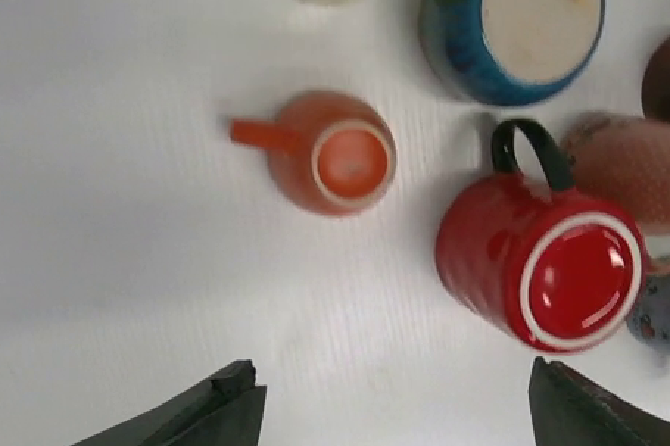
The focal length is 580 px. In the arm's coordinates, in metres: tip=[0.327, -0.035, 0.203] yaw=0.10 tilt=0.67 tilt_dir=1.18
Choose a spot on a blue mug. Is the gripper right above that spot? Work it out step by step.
Blue mug: at (511, 16)
Going straight down, the gripper lands at: (284, 240)
Error right in the image ≈ 0.097 m
Error up in the image ≈ 0.106 m
Image right, in the arm's axes = (cos(yaw), sin(yaw)) = (cos(0.10), sin(0.10)) = (0.995, 0.100)
Image up, in the arm's axes = (-sin(yaw), cos(yaw)) = (-0.100, 0.995)
Move = error right * image right + error up * image up = 0.097 * (0.995, 0.100) + 0.106 * (-0.100, 0.995) = (0.086, 0.115) m
New position = tip + move = (0.327, -0.035) + (0.086, 0.115) = (0.413, 0.080) m
Distance to move = sqrt(0.086^2 + 0.115^2) = 0.144 m
Lined up (within 0.02 m)? 0.144 >= 0.02, so no
